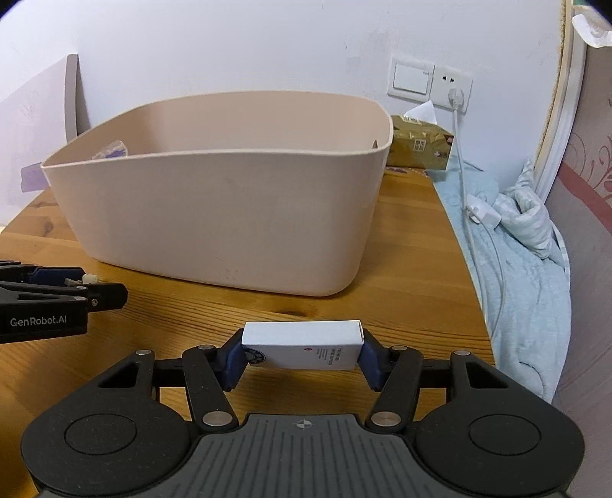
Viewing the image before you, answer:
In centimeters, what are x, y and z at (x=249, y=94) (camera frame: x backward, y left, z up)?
(-27.4, 6.2, 19.4)

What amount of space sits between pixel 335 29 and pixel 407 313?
1.700 ft

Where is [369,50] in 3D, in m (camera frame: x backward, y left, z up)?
(-0.417, -0.122, 0.410)

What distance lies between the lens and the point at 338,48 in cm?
42.3

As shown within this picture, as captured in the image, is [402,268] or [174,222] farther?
[402,268]

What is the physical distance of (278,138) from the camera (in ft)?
0.999

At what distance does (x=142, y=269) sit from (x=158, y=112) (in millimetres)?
222

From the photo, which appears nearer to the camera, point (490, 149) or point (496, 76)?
point (496, 76)

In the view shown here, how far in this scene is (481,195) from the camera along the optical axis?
0.439m

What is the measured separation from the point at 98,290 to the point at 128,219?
5.1cm

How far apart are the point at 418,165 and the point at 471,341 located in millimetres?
309

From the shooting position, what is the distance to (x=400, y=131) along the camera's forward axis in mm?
362

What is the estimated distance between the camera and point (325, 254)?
16.9 cm

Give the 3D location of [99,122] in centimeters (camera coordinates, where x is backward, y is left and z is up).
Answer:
(-55.1, 56.1, 39.4)

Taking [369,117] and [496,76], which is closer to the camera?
[369,117]

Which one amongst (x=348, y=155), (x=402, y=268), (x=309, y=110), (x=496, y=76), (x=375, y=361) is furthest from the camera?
(x=496, y=76)

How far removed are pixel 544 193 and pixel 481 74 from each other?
1.022 ft

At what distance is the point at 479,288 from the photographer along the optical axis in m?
0.313

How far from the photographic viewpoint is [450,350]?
0.182 metres

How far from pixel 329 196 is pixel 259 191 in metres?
0.035

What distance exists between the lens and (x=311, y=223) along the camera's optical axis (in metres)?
0.151

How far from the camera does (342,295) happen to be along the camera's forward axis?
0.218 meters

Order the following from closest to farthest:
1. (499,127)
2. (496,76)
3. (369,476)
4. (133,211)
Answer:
(369,476) < (133,211) < (496,76) < (499,127)
